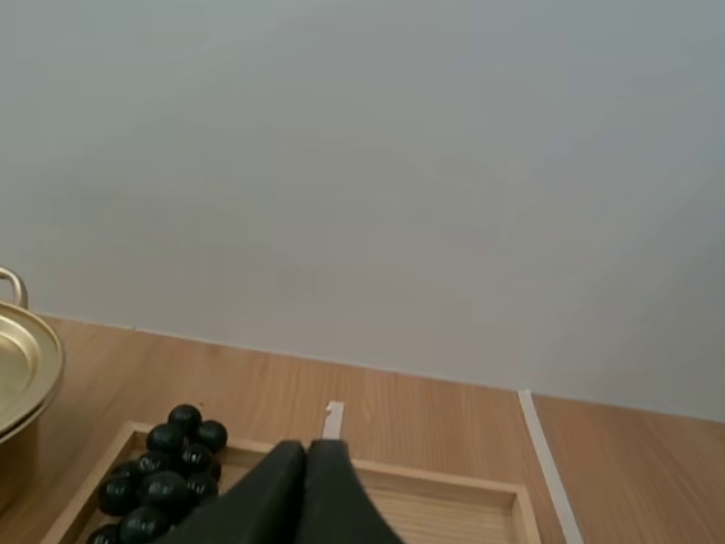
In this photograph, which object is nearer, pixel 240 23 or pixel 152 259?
pixel 240 23

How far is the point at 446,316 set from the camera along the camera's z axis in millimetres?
499

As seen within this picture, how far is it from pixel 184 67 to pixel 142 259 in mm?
160

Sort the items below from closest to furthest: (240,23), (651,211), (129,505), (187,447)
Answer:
(129,505) < (187,447) < (240,23) < (651,211)

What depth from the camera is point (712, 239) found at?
0.460m

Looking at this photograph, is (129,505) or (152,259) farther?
(152,259)

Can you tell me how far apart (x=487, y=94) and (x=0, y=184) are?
38.4 centimetres

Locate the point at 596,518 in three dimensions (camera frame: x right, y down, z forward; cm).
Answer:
(15.9, 16.8, 38.5)

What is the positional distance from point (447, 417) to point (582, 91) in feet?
0.872

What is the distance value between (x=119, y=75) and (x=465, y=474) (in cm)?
38.0

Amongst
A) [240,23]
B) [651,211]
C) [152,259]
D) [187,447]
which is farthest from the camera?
[152,259]

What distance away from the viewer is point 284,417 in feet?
1.443

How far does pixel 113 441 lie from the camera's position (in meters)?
0.355

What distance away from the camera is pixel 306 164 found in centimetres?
45.5

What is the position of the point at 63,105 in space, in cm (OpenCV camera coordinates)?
(-22.2, -12.3, 44.8)

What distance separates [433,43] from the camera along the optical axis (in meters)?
0.416

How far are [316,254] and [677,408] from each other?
35.3 centimetres

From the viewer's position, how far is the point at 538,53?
16.33 inches

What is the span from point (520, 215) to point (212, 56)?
0.256 m

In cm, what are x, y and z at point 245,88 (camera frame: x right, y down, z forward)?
(-8.4, -13.2, 43.5)

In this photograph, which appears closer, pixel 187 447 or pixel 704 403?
pixel 187 447

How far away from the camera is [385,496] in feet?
1.198

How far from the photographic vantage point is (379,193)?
0.460 meters
